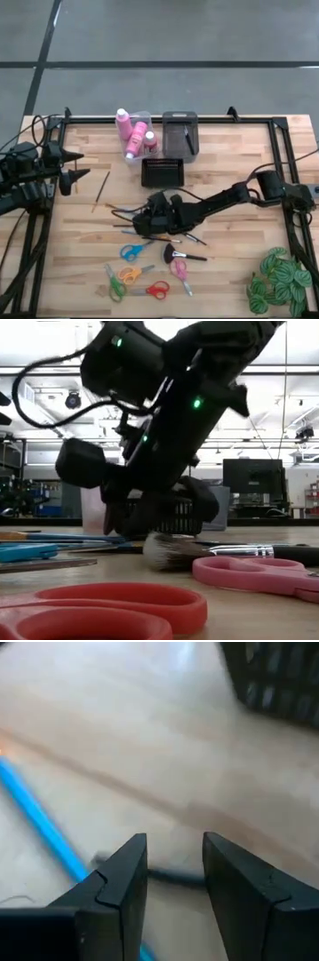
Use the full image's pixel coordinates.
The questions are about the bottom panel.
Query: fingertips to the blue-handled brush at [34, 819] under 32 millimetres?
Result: No
